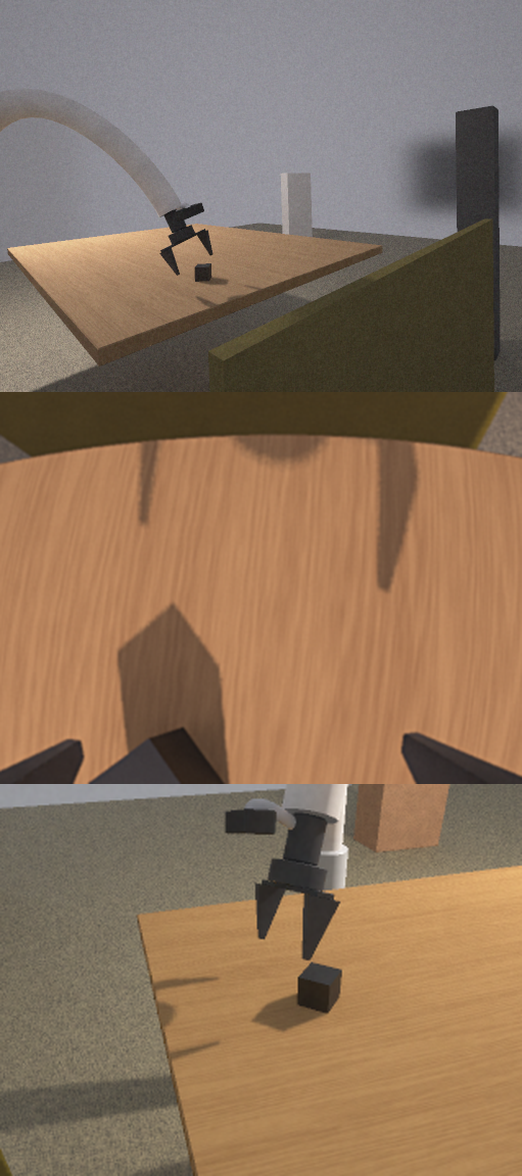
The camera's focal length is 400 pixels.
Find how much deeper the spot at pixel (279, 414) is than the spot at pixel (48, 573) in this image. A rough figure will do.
48 centimetres.
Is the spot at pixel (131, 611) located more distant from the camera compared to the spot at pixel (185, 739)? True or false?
True.
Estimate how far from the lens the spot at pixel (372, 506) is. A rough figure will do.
19 centimetres.
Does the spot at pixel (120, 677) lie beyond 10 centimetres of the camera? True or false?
True.
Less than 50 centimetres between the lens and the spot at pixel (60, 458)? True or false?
True.
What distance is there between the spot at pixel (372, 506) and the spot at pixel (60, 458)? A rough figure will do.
19 centimetres.
